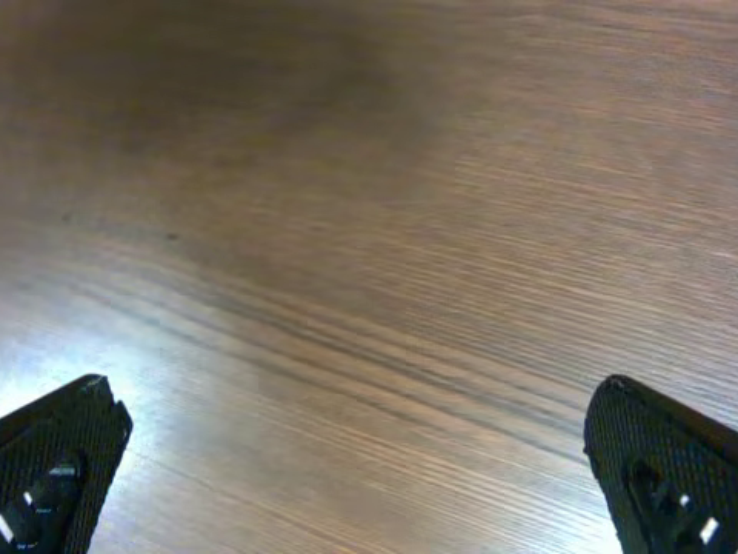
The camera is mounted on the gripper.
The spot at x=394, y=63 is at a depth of 21.5 cm.
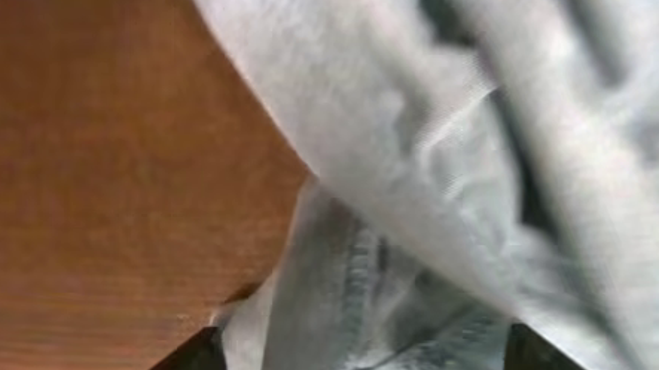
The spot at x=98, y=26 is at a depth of 15.0 cm.
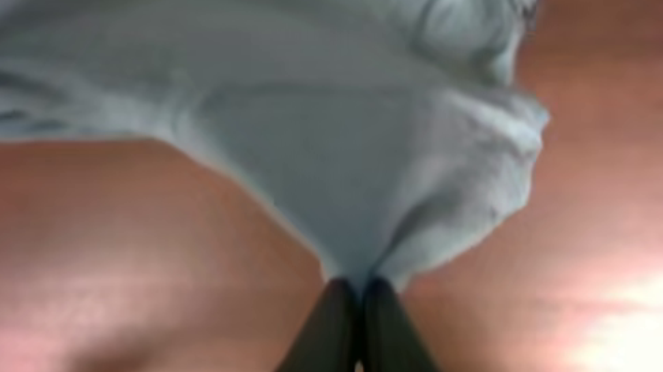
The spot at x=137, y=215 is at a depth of 42.2 cm.
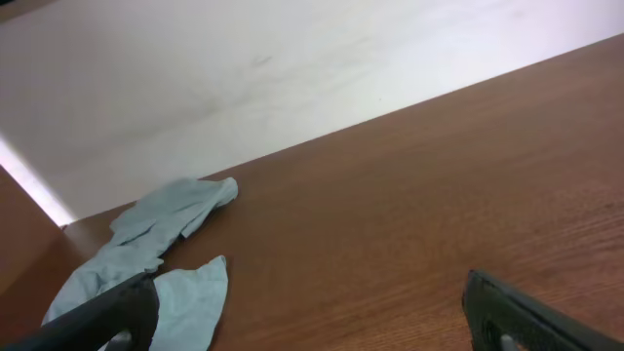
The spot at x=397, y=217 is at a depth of 36.1 cm.
